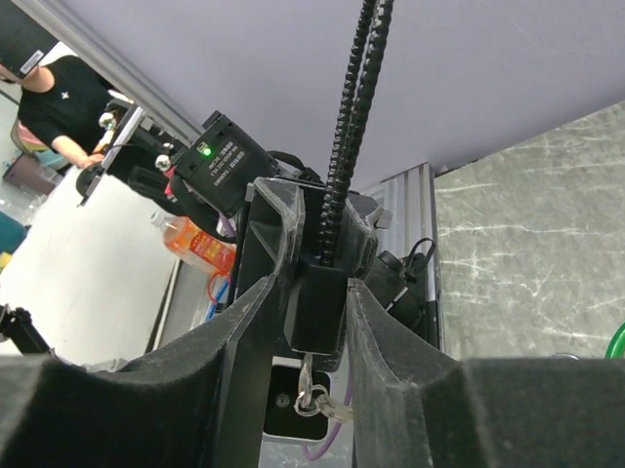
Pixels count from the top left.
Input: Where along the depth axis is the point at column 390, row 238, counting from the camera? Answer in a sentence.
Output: The depth of the point at column 390, row 238 is 70.1 cm.
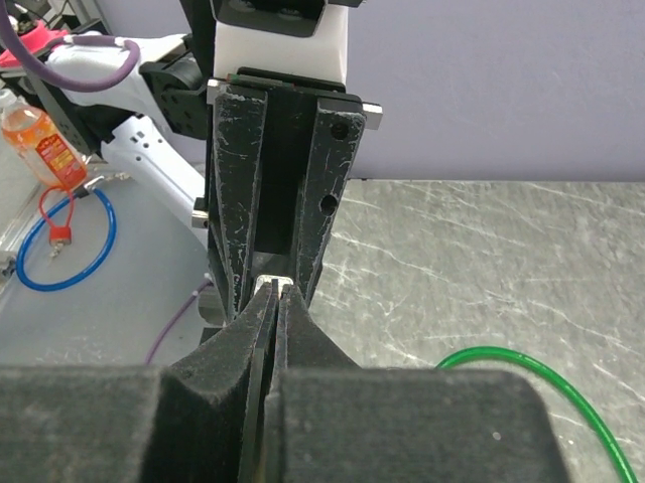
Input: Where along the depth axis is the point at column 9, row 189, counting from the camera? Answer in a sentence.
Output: The depth of the point at column 9, row 189 is 211.8 cm.
